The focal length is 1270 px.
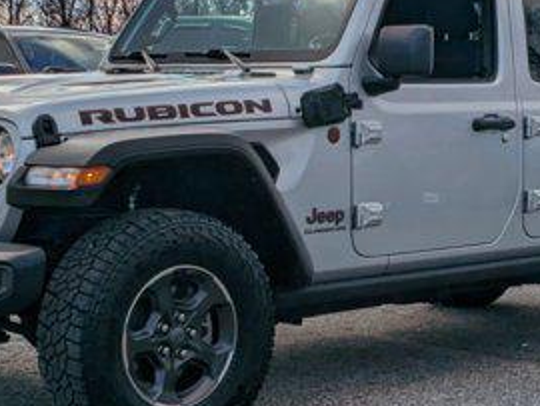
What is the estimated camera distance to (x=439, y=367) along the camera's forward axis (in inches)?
226

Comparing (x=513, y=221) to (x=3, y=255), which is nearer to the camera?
(x=3, y=255)

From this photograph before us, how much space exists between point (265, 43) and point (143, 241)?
52.8 inches

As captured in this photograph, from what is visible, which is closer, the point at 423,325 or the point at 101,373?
the point at 101,373

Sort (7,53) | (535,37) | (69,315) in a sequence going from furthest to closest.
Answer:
(7,53) > (535,37) > (69,315)

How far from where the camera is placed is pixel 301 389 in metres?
5.30

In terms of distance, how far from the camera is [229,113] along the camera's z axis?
446cm

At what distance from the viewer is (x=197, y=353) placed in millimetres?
4299

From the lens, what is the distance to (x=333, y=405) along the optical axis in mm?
5027

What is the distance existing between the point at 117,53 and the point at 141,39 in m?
0.13

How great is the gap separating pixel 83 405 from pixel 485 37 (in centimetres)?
245

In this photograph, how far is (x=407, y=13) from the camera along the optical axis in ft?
16.8

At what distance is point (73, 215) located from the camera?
431 centimetres

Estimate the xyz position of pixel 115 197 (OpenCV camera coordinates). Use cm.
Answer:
(-55, -2, 448)

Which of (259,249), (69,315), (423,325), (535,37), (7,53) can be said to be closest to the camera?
(69,315)

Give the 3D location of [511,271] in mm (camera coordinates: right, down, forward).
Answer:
(1038, 293, 5429)

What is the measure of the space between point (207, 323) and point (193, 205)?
20.5 inches

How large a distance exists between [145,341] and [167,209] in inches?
19.3

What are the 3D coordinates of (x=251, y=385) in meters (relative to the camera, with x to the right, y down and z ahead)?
(-0.07, 0.63, 4.38)

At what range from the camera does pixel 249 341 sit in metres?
4.34

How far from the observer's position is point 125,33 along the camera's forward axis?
5.76 metres

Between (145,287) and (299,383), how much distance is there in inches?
59.2

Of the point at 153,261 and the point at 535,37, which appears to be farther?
the point at 535,37
